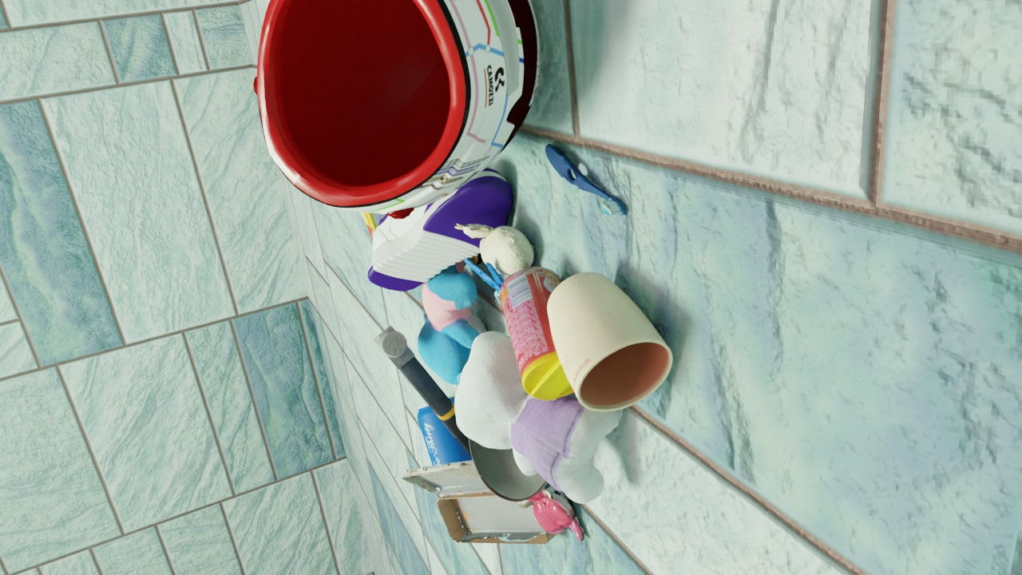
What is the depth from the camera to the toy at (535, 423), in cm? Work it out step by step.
Opposite edges: (456, 389), (603, 483)
Actual size across the line of sight ~ 18.5 cm
Apparent size = sqrt((603 - 456)**2 + (483 - 389)**2) = 174 px
Focal length ~ 730 px
Distance = focal length * actual size / apparent size = 730 * 18.5 / 174 = 77.6 cm
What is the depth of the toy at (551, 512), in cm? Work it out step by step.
Opposite edges: (537, 493), (580, 541)
Actual size across the line of sight ~ 8.0 cm
Apparent size = sqrt((580 - 537)**2 + (541 - 493)**2) = 64 px
Distance = focal length * actual size / apparent size = 730 * 8.0 / 64 = 91.2 cm
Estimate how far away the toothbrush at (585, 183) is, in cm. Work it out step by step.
Opposite edges: (546, 145), (625, 214)
Actual size across the line of sight ~ 9.4 cm
Apparent size = sqrt((625 - 546)**2 + (214 - 145)**2) = 105 px
Distance = focal length * actual size / apparent size = 730 * 9.4 / 105 = 65.4 cm
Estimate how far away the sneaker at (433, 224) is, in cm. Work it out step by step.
Opposite edges: (368, 271), (514, 203)
Actual size across the line of sight ~ 19.7 cm
Apparent size = sqrt((514 - 368)**2 + (271 - 203)**2) = 161 px
Distance = focal length * actual size / apparent size = 730 * 19.7 / 161 = 89.3 cm
